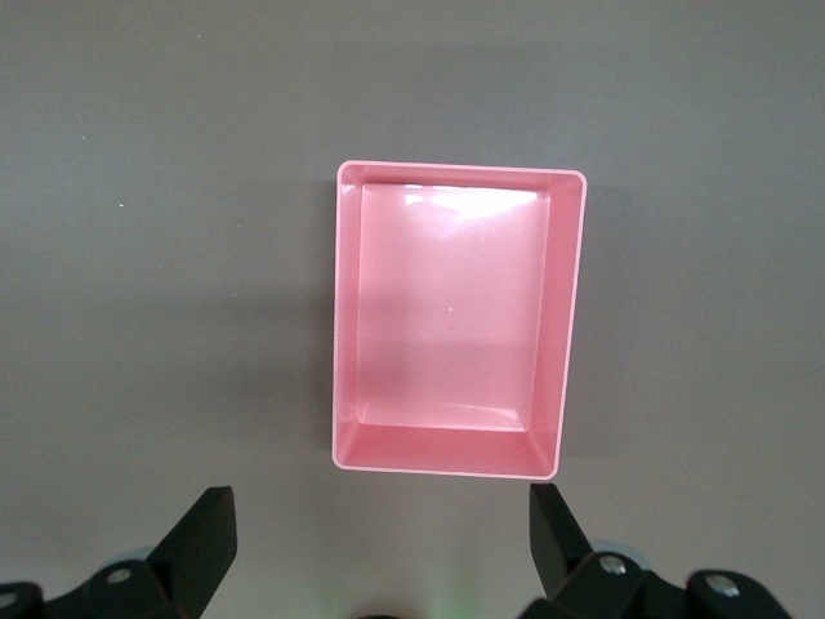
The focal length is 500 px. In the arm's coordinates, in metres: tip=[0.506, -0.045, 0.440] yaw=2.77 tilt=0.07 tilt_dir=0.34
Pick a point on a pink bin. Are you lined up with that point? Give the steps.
Pink bin: at (456, 257)
Where the gripper would land: (422, 302)
Offset right in the image ~ 0.042 m
Offset up in the image ~ 0.053 m
Image right, in the arm's axes = (cos(yaw), sin(yaw)) = (cos(2.77), sin(2.77)) = (-0.932, 0.363)
Image up, in the arm's axes = (-sin(yaw), cos(yaw)) = (-0.363, -0.932)
Move = offset right * image right + offset up * image up = 0.042 * (-0.932, 0.363) + 0.053 * (-0.363, -0.932) = (-0.058, -0.034) m
New position = tip + move = (0.506, -0.045) + (-0.058, -0.034) = (0.448, -0.079) m
Length of the move = sqrt((-0.058)**2 + (-0.034)**2) = 0.067 m
Lined up (within 0.02 m)? 0.067 >= 0.02, so no
